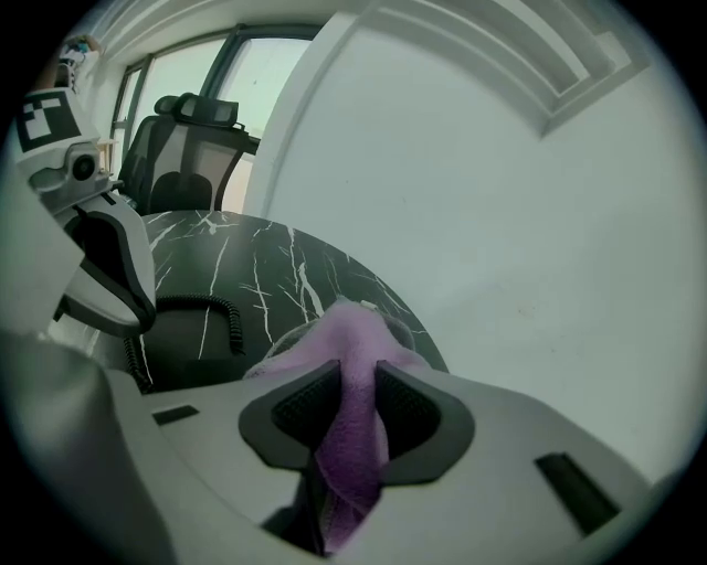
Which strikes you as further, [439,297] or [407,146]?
[439,297]

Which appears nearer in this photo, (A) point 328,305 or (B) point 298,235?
(A) point 328,305

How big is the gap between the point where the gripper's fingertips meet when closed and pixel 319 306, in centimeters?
19.9

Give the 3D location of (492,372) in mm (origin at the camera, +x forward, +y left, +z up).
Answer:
(421, -445, -300)

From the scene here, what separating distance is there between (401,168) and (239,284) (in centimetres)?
63.8

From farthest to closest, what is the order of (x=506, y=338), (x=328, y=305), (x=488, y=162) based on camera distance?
1. (x=488, y=162)
2. (x=506, y=338)
3. (x=328, y=305)

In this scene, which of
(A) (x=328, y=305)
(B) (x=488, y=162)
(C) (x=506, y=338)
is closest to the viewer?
(A) (x=328, y=305)

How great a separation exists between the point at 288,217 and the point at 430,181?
610 millimetres

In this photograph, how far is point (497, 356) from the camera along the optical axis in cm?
40.6

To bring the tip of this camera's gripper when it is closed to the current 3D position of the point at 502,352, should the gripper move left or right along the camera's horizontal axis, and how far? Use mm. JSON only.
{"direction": "right", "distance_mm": 453}

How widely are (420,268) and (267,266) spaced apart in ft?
1.978

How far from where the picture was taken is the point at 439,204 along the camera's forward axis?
57.6 cm

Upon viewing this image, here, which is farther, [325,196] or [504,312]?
[325,196]

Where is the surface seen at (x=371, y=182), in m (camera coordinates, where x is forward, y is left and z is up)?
(0.586, -0.056, 0.382)

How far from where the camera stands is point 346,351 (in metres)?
0.114

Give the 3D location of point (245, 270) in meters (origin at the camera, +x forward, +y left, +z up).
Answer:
(0.273, 0.205, 0.020)

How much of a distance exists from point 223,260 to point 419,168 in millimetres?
673

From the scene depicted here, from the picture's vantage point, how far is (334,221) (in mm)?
678

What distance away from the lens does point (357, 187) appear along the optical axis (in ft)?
1.977

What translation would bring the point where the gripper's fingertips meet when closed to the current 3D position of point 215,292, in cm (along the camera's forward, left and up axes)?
(10.4, 20.9, 3.6)

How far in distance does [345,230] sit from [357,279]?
0.343 meters

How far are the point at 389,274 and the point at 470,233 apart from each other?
15.17 inches

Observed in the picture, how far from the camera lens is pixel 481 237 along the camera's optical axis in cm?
58.2

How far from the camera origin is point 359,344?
0.377 ft

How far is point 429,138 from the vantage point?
0.474 metres

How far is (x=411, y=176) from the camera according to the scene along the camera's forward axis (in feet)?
1.809

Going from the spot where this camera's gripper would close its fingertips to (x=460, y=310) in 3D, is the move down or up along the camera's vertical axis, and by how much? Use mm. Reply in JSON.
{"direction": "down", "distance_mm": 54}
